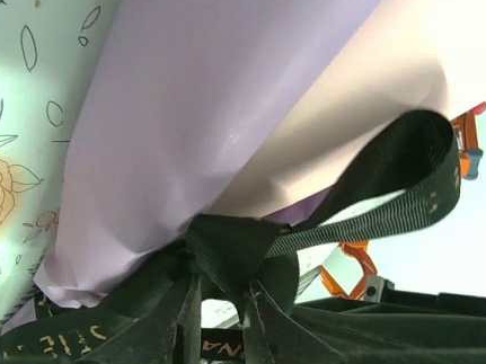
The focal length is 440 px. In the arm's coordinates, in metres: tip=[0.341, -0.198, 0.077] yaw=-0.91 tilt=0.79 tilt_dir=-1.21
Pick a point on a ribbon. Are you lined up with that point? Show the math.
Ribbon: pixel (390, 188)
Going straight down, the gripper lands at: (201, 266)
Gap right in the image ~ 0.057 m
Gap up in the image ~ 0.021 m
Image right, in the arm's axes = (cos(yaw), sin(yaw)) = (cos(-0.91), sin(-0.91)) = (0.614, -0.790)
Image up, in the arm's axes = (-sin(yaw), cos(yaw)) = (0.790, 0.614)
Move = gap right * image right + gap up * image up = 0.057 * (0.614, -0.790) + 0.021 * (0.790, 0.614) = (0.052, -0.032) m
Goal = tip + move = (0.341, -0.198) + (0.052, -0.032) = (0.393, -0.230) m
Distance to move = sqrt(0.052**2 + (-0.032)**2) = 0.061 m
Lined up (within 0.02 m)? 0.061 >= 0.02, so no
